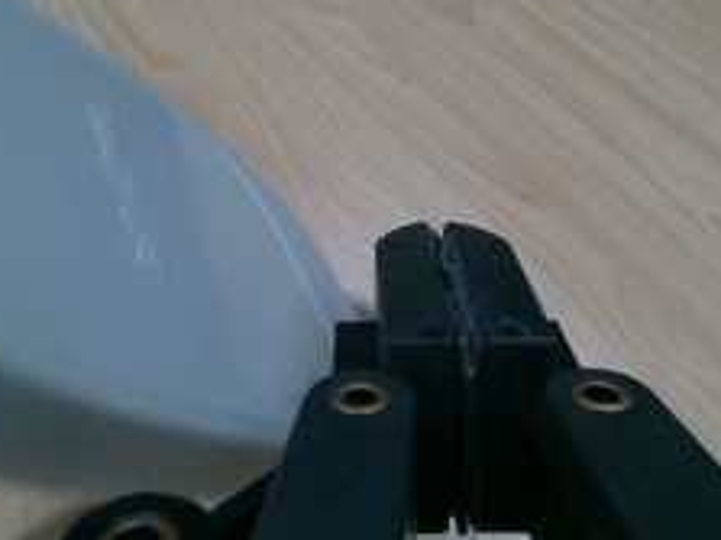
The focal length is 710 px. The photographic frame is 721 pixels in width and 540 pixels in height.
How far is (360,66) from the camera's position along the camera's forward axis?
0.36 meters

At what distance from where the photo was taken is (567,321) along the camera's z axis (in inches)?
10.08

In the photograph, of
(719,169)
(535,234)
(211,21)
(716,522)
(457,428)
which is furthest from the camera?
(211,21)

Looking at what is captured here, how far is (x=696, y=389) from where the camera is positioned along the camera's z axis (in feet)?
0.79

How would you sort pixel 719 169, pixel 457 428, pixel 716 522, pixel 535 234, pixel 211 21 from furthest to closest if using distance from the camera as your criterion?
1. pixel 211 21
2. pixel 719 169
3. pixel 535 234
4. pixel 457 428
5. pixel 716 522

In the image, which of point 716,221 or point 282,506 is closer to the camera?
point 282,506

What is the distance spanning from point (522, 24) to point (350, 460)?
37.4 cm

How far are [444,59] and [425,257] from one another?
0.930 ft

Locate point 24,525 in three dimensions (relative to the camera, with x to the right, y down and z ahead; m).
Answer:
(-0.094, 0.072, 0.203)

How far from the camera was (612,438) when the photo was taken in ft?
0.21

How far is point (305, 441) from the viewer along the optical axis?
6.4cm

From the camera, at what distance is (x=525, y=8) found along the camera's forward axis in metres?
0.40

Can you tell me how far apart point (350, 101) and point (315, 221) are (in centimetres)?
8.1

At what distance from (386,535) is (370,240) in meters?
0.23

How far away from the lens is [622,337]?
0.827 feet

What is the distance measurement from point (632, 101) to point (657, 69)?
0.04m

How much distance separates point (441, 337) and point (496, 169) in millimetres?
239

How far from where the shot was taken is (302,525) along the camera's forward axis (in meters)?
0.06

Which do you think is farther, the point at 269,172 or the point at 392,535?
the point at 269,172

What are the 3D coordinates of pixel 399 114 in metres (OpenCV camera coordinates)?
(0.019, -0.074, 0.331)

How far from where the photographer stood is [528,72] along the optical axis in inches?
14.09

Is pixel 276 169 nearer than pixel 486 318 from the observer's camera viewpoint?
No

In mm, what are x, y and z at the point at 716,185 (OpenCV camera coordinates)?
(159, -38, 307)
